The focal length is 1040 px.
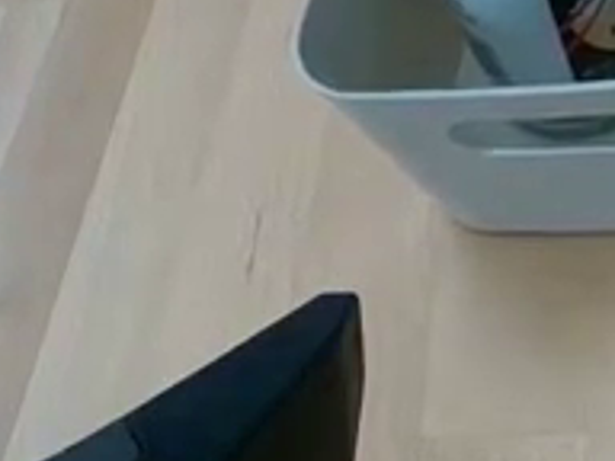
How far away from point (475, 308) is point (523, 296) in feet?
0.048

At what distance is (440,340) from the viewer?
29.9 cm

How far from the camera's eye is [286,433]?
0.084 meters

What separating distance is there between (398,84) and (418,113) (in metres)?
0.058

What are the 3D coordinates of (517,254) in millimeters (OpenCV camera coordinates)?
(62, 7, 301)

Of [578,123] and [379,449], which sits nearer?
[578,123]

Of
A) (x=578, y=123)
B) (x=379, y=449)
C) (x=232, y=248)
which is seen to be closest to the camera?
(x=578, y=123)

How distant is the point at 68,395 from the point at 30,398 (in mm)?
16

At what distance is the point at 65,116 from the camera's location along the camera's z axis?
1.408 feet

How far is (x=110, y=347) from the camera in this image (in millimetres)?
358

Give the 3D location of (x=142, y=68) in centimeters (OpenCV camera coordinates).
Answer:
(-6.3, -6.4, 42.3)

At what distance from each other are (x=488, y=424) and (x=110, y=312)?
143 mm

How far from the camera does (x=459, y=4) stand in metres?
0.270

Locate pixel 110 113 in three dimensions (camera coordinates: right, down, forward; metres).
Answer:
(-0.073, -0.045, 0.417)

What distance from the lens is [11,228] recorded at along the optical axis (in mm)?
409

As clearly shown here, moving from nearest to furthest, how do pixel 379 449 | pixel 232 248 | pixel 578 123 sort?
pixel 578 123 → pixel 379 449 → pixel 232 248

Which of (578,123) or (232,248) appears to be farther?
(232,248)

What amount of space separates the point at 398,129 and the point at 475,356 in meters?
0.075

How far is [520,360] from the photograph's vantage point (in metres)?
0.285

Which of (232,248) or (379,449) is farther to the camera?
(232,248)

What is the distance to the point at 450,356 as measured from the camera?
296 mm

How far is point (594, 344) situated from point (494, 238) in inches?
1.86

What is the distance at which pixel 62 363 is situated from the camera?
0.363 metres
